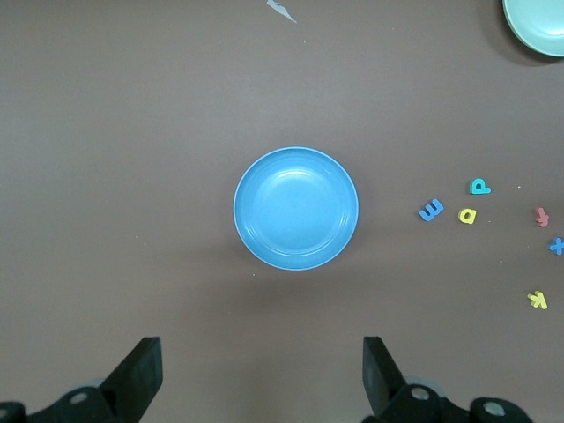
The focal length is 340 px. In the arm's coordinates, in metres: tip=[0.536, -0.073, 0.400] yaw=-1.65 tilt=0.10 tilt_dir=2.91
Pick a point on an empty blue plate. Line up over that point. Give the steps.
Empty blue plate: at (297, 208)
Where the gripper would land: (281, 209)
Gap right in the picture ≈ 0.025 m
Gap up in the picture ≈ 0.000 m
Picture right, in the arm's axes = (cos(yaw), sin(yaw)) = (cos(-1.65), sin(-1.65)) = (-0.079, -0.997)
Picture up, in the arm's axes = (-sin(yaw), cos(yaw)) = (0.997, -0.079)
Move = gap right × picture right + gap up × picture up = 0.025 × (-0.079, -0.997) + 0.000 × (0.997, -0.079) = (-0.002, -0.025) m
Goal = tip + move = (0.536, -0.073) + (-0.002, -0.025) = (0.534, -0.098) m
Length of the move = √((-0.002)² + (-0.025)²) = 0.025 m
Lined up already (within 0.02 m)? 0.025 ≥ 0.02, so no
